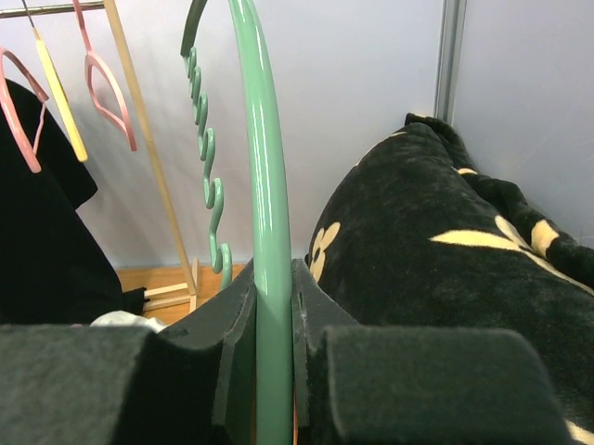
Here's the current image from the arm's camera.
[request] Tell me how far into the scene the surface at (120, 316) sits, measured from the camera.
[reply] 60.8 centimetres from the camera.
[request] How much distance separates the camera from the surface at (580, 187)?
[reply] 36.3 centimetres, roughly.
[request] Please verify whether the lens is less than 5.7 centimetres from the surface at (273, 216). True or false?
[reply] false
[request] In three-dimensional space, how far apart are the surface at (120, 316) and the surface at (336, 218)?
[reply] Approximately 40.0 centimetres.
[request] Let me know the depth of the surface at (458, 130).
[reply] 67.6 centimetres from the camera.
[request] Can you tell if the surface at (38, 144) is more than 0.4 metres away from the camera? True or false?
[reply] true
